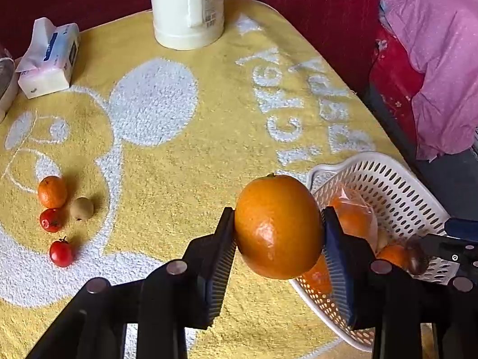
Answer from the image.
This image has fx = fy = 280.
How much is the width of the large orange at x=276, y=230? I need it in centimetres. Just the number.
3.5
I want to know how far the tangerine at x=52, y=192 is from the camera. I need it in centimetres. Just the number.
23.5
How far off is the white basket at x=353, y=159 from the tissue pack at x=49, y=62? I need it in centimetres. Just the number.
45.3
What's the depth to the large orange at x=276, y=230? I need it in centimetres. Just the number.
9.9
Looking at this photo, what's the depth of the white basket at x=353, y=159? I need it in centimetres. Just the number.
26.8
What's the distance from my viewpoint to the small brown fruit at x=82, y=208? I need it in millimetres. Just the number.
242
